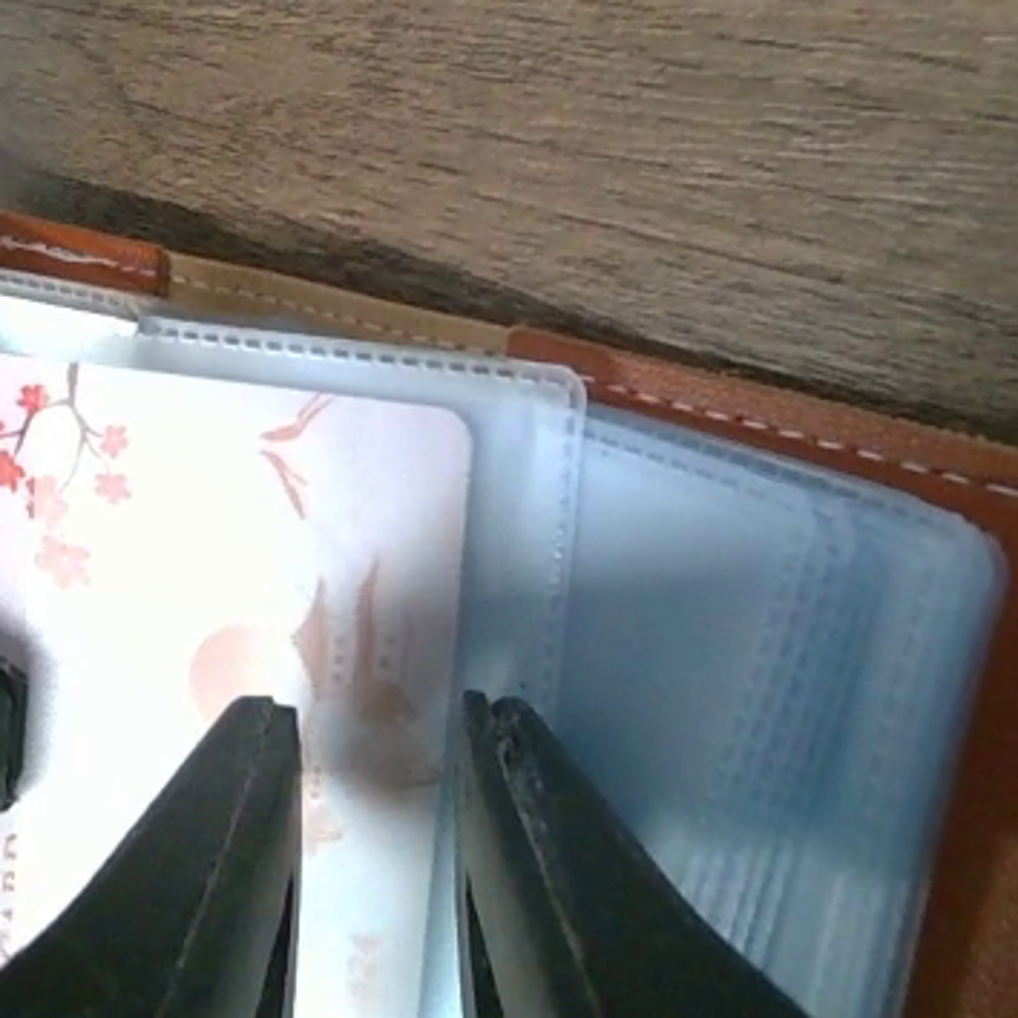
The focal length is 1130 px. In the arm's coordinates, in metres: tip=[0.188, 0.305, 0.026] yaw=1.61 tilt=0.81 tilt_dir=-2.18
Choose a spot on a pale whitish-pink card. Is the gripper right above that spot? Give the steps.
Pale whitish-pink card: pixel (179, 547)
Spot straight below the gripper: (414, 753)
Offset right in the picture ≈ -0.021 m
Offset up in the picture ≈ 0.017 m
Picture right, in the arm's axes = (cos(yaw), sin(yaw)) = (cos(1.61), sin(1.61)) = (-0.039, 0.999)
Picture up, in the arm's axes = (-sin(yaw), cos(yaw)) = (-0.999, -0.039)
Move = offset right × picture right + offset up × picture up = -0.021 × (-0.039, 0.999) + 0.017 × (-0.999, -0.039) = (-0.016, -0.022) m
New position = tip + move = (0.188, 0.305) + (-0.016, -0.022) = (0.172, 0.283) m
Distance to move = √((-0.016)² + (-0.022)²) = 0.027 m
Lined up (within 0.02 m)? 0.027 ≥ 0.02, so no
